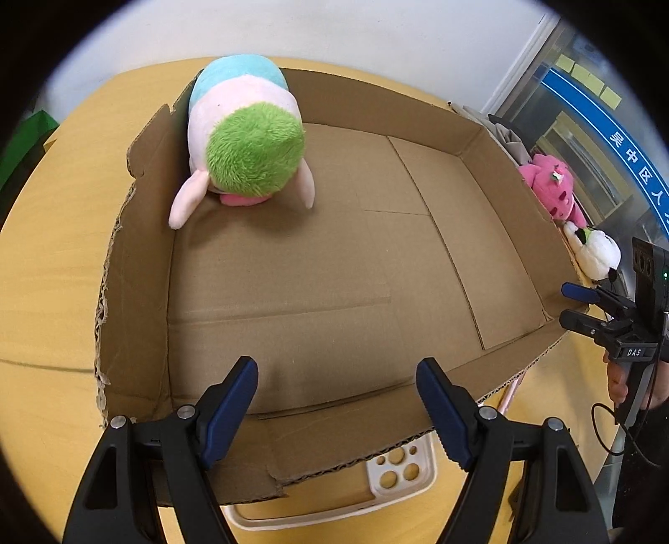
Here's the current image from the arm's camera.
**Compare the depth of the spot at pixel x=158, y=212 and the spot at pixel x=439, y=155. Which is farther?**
spot at pixel x=439, y=155

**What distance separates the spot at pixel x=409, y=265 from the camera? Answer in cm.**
23.0

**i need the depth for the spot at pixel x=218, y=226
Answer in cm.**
18.9

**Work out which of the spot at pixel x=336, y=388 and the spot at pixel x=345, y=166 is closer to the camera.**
spot at pixel x=336, y=388

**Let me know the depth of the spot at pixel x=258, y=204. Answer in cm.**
20.8

